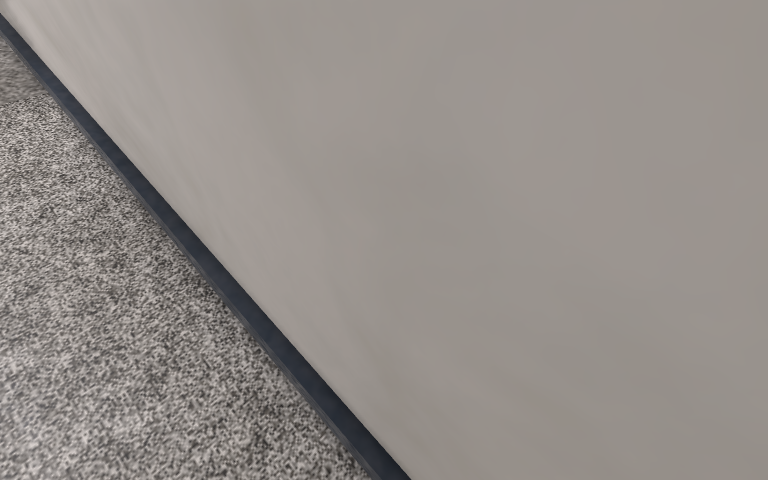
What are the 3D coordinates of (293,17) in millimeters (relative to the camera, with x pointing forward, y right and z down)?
(292, -73, -180)

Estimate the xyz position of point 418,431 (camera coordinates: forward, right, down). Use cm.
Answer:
(63.1, 6.0, 33.4)

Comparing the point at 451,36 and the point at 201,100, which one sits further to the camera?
the point at 201,100

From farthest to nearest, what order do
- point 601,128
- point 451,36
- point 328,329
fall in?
1. point 328,329
2. point 451,36
3. point 601,128

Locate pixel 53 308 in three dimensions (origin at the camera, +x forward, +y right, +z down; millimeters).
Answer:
(1105, -1010, 209)

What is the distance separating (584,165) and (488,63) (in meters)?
0.076

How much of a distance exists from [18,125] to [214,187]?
1.500 meters

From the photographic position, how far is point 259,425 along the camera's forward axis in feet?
3.275

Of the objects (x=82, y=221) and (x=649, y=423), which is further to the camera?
(x=82, y=221)

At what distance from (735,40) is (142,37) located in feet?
2.309

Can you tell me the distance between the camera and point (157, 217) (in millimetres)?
1245

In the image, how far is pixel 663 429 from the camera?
249 millimetres

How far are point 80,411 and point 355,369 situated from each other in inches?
32.15

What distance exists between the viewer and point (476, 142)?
0.762ft

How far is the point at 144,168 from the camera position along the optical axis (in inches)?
47.47

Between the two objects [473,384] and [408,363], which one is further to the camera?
[408,363]

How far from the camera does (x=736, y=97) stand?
0.139 m

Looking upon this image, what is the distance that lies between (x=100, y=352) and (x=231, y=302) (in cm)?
40.1

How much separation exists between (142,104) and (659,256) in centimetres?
93.7

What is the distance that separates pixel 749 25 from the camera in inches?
5.00

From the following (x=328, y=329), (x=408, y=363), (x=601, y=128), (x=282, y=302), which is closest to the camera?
(x=601, y=128)

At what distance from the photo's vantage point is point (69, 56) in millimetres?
1087

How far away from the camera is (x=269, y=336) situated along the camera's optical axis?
1018mm
